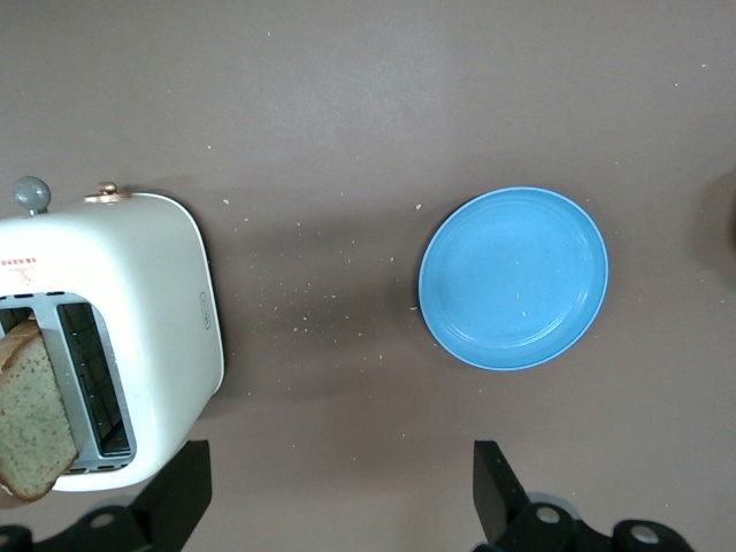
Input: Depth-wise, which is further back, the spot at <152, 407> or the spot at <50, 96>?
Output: spot at <50, 96>
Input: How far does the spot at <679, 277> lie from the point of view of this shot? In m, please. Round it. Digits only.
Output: 0.49
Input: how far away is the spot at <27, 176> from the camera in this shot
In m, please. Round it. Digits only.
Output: 0.44
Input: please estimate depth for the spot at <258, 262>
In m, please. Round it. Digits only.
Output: 0.47
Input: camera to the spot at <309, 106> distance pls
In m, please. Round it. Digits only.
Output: 0.43
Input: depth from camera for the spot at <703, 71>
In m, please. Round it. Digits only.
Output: 0.43
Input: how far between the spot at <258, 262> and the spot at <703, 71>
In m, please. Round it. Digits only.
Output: 0.48
